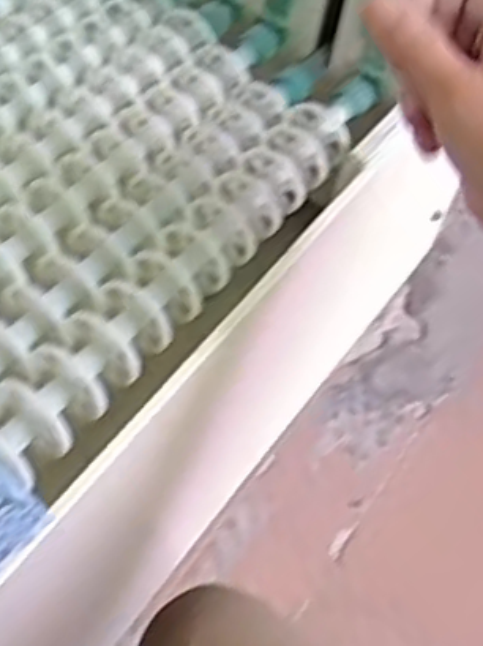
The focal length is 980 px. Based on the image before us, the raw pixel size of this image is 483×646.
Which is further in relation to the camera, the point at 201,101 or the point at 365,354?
the point at 365,354

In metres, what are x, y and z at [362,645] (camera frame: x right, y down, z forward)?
(0.163, 0.436, 1.391)

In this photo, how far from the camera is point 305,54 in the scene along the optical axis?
0.607m

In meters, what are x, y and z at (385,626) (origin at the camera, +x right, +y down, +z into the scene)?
(0.196, 0.412, 1.394)

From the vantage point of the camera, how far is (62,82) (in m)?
0.541

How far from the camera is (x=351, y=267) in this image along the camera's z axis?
2.158 feet

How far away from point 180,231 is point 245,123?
8.9 cm

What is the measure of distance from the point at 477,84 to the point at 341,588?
112.0 centimetres

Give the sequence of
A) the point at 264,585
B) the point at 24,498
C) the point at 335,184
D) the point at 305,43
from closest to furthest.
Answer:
the point at 24,498, the point at 335,184, the point at 305,43, the point at 264,585

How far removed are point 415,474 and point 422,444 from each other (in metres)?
0.047

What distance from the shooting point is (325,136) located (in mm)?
552

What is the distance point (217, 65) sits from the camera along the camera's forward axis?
56.9cm

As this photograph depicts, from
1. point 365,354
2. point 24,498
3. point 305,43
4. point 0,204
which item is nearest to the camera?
point 24,498

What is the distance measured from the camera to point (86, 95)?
1.770 ft

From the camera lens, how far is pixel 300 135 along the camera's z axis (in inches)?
21.23

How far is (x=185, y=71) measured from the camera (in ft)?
1.832

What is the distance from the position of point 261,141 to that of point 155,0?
0.135m

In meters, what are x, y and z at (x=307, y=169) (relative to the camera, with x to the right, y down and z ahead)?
(0.036, -0.085, 0.540)

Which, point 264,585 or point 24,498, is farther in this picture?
point 264,585

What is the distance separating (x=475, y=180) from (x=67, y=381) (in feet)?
0.639

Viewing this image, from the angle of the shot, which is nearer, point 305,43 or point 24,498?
point 24,498

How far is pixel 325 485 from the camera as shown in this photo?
1.404 meters

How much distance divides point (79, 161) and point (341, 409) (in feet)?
3.462
